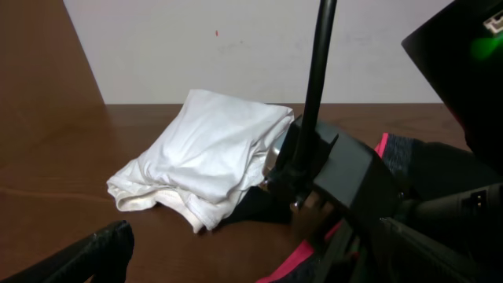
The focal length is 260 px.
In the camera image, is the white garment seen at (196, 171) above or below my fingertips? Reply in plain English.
The white garment seen at (196, 171) appears above the fingertips in the camera image.

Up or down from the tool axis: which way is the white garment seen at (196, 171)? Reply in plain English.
It's down.

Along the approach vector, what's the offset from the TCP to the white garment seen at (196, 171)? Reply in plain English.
Approx. 17.8 centimeters.

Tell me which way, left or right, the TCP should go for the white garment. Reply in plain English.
Left for the white garment.

